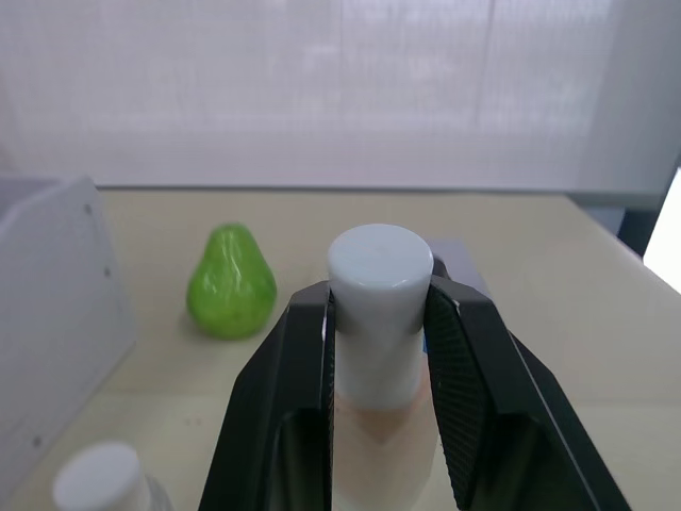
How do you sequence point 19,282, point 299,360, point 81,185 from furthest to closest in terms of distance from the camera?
point 81,185
point 19,282
point 299,360

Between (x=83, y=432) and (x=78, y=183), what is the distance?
0.508ft

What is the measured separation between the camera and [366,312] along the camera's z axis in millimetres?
90

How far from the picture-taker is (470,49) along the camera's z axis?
23.98 inches

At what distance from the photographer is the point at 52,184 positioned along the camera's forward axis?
0.246 m

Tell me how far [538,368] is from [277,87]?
650 mm

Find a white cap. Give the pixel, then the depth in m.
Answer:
(378, 266), 0.091 m

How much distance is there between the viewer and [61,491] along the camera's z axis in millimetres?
122

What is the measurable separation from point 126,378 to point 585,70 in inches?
27.82

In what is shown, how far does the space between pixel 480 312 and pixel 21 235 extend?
0.806 ft

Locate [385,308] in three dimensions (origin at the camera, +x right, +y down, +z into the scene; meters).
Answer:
(0.009, 0.012, 0.088)

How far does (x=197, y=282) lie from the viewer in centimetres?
30.9

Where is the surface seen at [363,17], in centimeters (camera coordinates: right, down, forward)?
(3.1, -33.9, 59.7)

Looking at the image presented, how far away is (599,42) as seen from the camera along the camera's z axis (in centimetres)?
59.6

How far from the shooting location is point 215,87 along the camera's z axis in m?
0.641

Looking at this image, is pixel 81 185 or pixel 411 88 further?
pixel 411 88

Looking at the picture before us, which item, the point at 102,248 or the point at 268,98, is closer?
the point at 102,248

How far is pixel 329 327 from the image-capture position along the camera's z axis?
0.077 m
